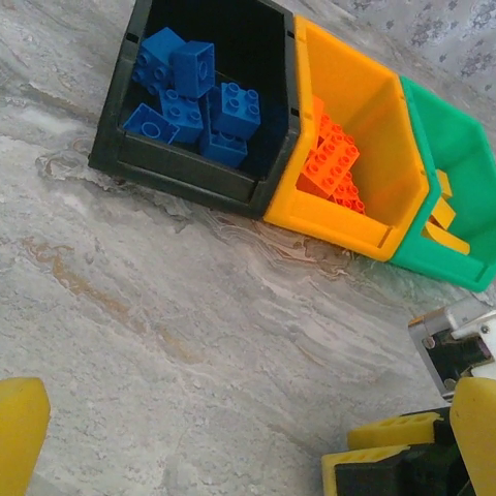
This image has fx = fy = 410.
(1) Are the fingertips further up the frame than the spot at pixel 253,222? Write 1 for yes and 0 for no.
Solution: 0
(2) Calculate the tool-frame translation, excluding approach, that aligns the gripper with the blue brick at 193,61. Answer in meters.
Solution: left by 0.040 meters, up by 0.068 meters
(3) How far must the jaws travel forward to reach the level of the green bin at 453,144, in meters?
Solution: ~0.377 meters
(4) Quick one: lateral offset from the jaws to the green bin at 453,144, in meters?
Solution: right by 0.221 meters
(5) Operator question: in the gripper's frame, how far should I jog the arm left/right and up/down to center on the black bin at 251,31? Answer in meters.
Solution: right by 0.002 meters, up by 0.091 meters
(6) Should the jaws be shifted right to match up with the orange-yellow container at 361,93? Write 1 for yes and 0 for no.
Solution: 1
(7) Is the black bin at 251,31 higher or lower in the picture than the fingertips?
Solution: higher
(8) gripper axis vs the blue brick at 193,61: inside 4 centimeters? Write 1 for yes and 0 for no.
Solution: 0
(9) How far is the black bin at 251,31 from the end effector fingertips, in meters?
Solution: ~0.332 meters
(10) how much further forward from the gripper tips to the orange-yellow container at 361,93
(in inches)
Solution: ~13.8 inches
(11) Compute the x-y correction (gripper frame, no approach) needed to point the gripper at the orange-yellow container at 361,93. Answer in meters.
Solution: right by 0.108 meters, up by 0.039 meters
